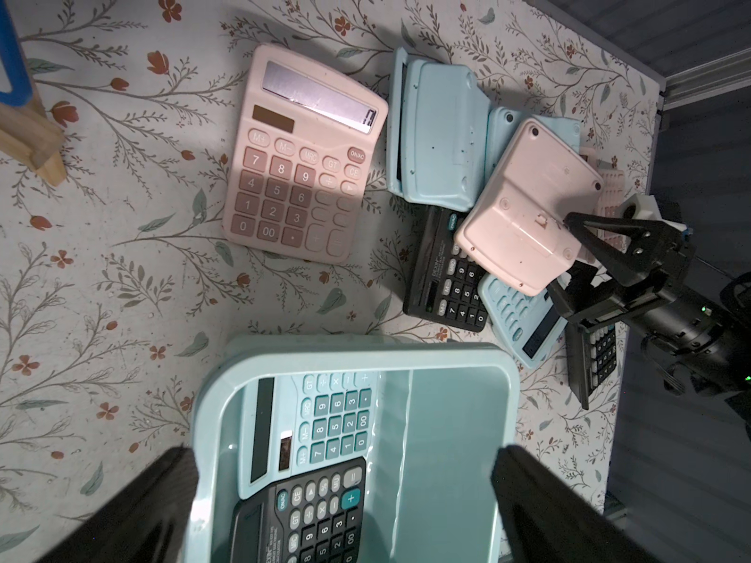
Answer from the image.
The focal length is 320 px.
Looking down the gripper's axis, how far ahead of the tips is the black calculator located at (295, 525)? Approximately 10.0 cm.
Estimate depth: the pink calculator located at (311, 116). Approximately 26.6 cm.
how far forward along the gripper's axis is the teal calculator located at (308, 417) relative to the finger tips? Approximately 13.8 cm.
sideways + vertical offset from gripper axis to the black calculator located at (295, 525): 4.0 cm left, then 22.3 cm down.
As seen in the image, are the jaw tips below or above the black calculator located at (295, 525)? Above.
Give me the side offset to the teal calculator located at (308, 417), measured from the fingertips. 2.8 cm left.
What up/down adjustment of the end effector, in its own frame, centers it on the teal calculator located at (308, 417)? 13.8 cm down.
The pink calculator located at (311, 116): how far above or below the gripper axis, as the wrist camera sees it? 8.4 cm up.
